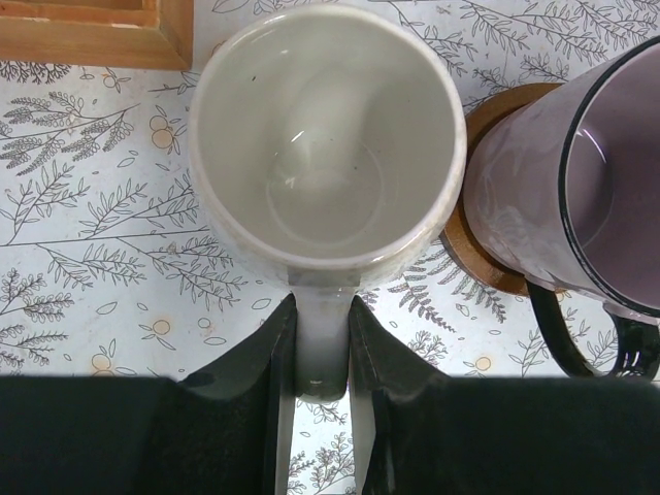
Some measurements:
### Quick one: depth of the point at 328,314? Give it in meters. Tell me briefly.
0.123 meters, roughly.

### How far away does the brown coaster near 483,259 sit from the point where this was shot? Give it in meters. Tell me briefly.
0.206 meters or so.

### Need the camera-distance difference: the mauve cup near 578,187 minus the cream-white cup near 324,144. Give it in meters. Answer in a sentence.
It's 0.041 meters farther away.

